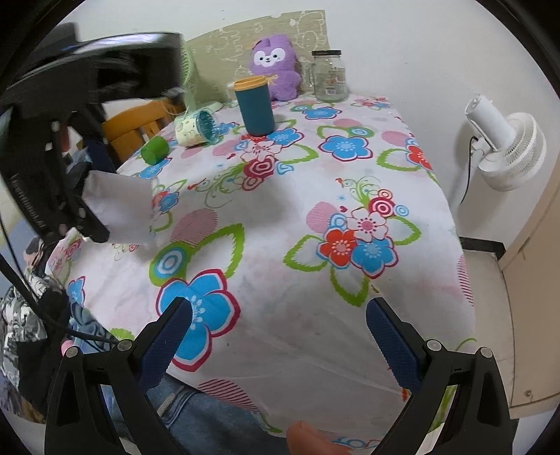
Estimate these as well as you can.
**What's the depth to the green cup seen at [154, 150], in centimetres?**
I'd estimate 36.9 cm.

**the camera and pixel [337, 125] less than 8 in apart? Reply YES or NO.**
NO

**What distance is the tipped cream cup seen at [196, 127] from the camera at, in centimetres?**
34.2 cm from the camera.

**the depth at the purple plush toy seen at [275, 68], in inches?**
Estimated at 17.5 in.

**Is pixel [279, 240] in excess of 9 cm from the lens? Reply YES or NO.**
YES

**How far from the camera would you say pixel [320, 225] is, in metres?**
Roughly 0.199 m.

